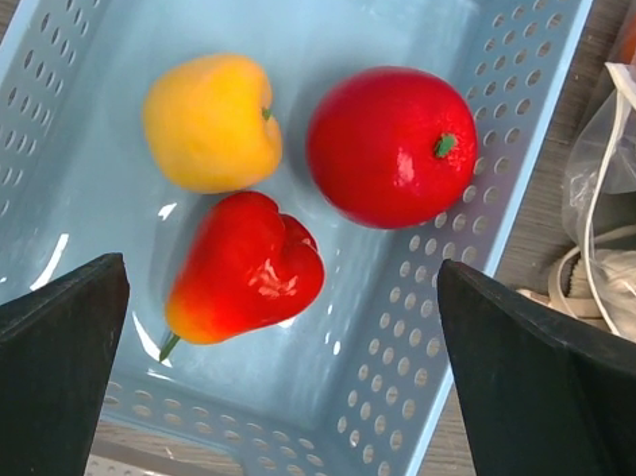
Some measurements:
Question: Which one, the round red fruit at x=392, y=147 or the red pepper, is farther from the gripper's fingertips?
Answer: The round red fruit.

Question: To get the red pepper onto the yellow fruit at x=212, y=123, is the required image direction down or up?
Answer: Up.

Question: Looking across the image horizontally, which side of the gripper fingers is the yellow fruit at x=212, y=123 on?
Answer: Left.

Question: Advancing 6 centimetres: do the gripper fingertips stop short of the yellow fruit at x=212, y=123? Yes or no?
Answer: Yes.

